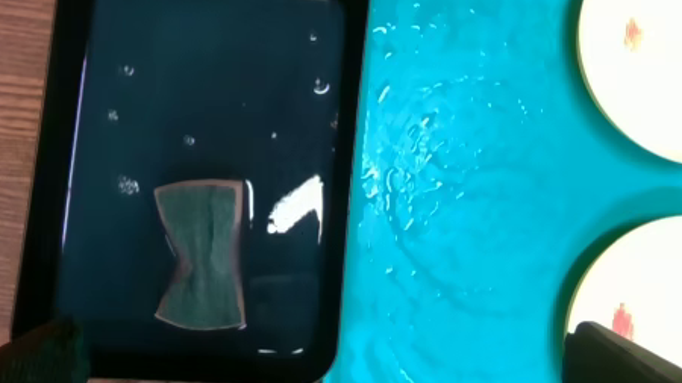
<question>The gripper needs to line up with the sponge; what side-to-side move does that take?</question>
<answer>8cm to the left</answer>
<question>How much does the wrist need to advance for the fingertips to be even with the sponge?</question>
<answer>approximately 18cm</answer>
